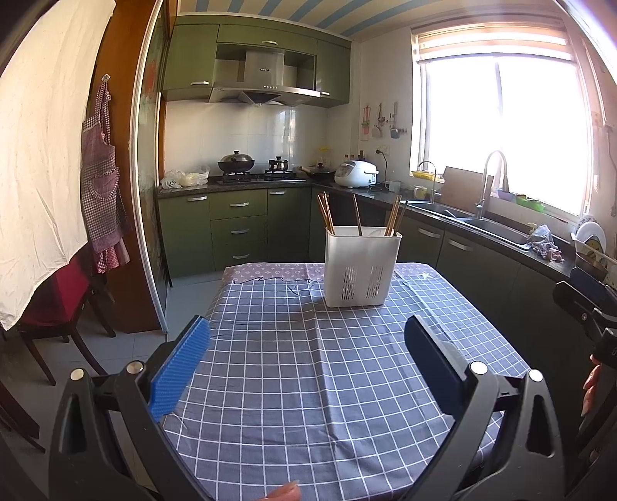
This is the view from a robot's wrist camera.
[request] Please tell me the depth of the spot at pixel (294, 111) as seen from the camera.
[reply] 2.19 m
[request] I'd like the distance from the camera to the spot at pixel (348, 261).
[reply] 0.44 m
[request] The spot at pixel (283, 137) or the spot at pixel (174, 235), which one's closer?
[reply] the spot at pixel (174, 235)
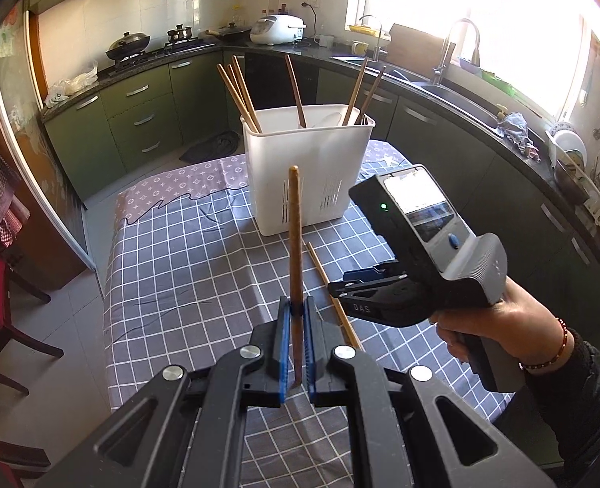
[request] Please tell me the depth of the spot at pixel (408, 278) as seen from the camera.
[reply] 0.17 m
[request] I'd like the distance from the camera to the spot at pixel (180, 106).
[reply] 1.35 m
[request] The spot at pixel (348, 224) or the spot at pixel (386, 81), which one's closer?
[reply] the spot at pixel (348, 224)
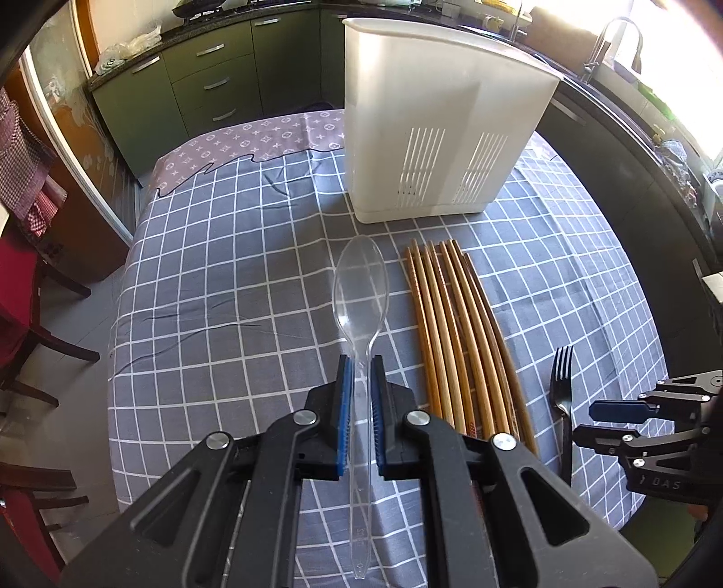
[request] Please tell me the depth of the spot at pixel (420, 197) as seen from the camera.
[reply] 0.21 m
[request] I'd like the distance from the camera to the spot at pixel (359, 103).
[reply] 0.13 m
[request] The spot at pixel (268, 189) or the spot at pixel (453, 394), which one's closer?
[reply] the spot at pixel (453, 394)
